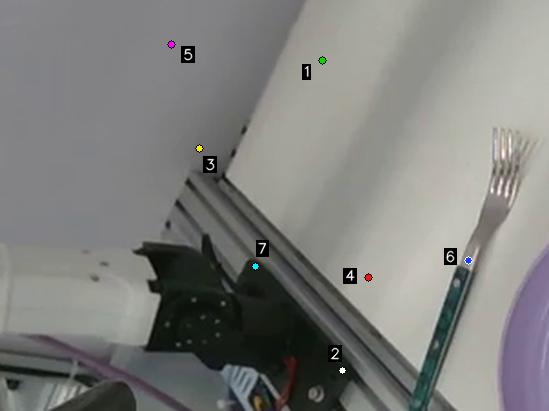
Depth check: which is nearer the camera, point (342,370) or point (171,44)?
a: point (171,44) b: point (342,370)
b: point (342,370)
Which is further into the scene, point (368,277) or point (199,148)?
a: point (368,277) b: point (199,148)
b: point (199,148)
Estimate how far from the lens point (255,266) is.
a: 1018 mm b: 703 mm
b: 703 mm
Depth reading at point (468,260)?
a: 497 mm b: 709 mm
a: 497 mm
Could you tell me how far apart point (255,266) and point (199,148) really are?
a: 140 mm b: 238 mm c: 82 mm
b: 238 mm
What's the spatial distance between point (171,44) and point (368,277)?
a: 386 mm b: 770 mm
a: 386 mm
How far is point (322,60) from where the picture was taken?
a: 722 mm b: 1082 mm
a: 722 mm
